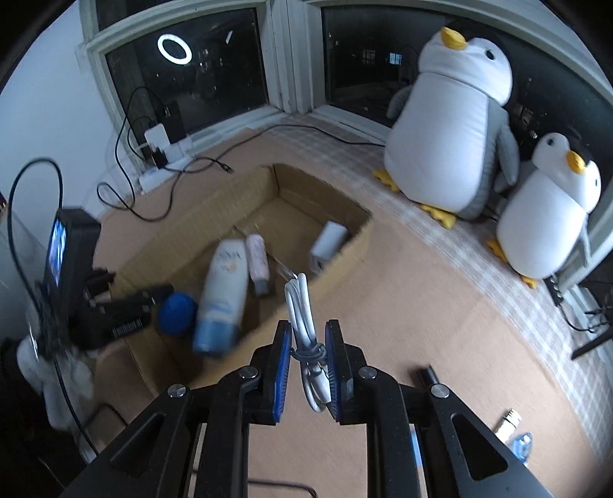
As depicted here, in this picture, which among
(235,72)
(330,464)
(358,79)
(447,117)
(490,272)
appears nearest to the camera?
(330,464)

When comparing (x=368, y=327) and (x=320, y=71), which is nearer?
(x=368, y=327)

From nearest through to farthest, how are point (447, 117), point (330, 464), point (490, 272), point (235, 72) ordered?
point (330, 464) < point (447, 117) < point (490, 272) < point (235, 72)

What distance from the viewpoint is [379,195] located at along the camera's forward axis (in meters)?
0.34

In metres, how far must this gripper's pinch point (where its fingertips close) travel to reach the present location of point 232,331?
0.10

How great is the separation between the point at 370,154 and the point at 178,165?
1.274 ft

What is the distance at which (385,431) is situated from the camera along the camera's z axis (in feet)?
0.16

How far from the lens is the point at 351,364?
0.271 ft

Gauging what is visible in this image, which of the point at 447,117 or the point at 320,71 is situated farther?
the point at 320,71

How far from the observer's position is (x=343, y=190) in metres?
0.35

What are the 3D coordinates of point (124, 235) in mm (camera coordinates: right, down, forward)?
(-331, -55, 331)

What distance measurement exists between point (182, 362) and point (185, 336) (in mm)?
30

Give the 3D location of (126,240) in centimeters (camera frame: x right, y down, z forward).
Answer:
(-31.7, -4.5, 32.3)

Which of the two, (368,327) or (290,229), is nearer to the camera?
(368,327)

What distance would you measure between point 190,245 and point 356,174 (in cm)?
28.2

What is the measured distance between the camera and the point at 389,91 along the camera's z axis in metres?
0.67

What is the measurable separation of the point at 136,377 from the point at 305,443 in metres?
0.20

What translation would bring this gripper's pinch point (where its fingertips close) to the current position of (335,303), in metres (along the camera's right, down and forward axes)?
(0.028, 0.003, 0.114)

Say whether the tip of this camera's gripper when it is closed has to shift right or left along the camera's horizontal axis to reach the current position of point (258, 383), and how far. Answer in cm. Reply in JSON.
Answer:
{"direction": "left", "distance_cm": 1.8}

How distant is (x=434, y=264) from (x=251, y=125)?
524 mm

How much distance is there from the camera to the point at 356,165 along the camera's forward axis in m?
0.39

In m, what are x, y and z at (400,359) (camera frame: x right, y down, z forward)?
(0.090, 0.092, 0.206)

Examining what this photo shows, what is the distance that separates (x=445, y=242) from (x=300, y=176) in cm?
21.2

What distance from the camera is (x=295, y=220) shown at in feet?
1.00

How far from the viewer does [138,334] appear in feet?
0.61

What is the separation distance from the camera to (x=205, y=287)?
230 mm

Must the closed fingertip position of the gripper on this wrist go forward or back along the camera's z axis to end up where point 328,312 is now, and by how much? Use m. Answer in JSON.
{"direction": "forward", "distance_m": 0.110}
